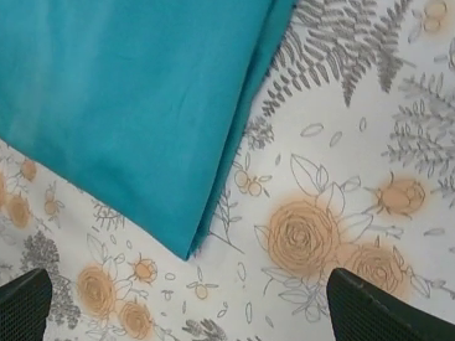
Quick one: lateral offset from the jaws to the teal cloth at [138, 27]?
left: 0.03 m
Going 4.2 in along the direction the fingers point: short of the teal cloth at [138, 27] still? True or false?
true
